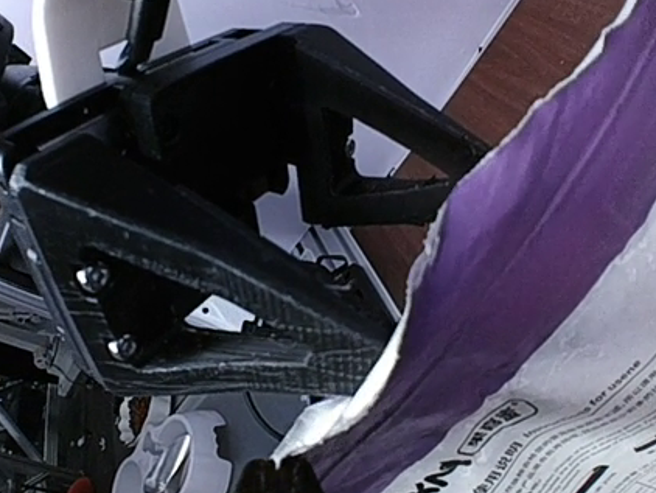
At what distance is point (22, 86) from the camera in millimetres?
164

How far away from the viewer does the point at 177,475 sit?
2.087 feet

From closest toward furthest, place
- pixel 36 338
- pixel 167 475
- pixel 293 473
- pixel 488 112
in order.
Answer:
1. pixel 293 473
2. pixel 488 112
3. pixel 167 475
4. pixel 36 338

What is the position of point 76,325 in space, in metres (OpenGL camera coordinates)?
(-0.058, -0.020, -0.113)

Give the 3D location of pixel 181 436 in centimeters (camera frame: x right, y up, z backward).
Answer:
(-19.7, -26.7, -68.3)

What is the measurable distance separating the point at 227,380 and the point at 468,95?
1.713 feet

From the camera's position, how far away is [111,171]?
0.098 metres

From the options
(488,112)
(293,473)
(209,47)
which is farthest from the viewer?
(488,112)

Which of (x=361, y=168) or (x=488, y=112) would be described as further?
(x=361, y=168)

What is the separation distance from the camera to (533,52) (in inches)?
19.71

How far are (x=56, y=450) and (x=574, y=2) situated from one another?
3883 millimetres

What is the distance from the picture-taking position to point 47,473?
9.190 feet

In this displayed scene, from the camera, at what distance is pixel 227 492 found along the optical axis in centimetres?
62.6

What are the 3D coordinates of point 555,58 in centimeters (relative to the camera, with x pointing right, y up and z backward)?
(23.3, 18.2, -47.4)

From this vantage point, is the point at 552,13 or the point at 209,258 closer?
the point at 209,258

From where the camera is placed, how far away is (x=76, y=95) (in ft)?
0.406

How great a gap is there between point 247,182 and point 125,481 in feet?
2.468

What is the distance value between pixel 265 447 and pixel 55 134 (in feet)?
1.837

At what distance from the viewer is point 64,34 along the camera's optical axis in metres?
0.115

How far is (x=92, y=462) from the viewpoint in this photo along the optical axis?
299.6 cm

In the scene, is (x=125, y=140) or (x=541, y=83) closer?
(x=125, y=140)

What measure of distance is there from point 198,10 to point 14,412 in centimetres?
380.3
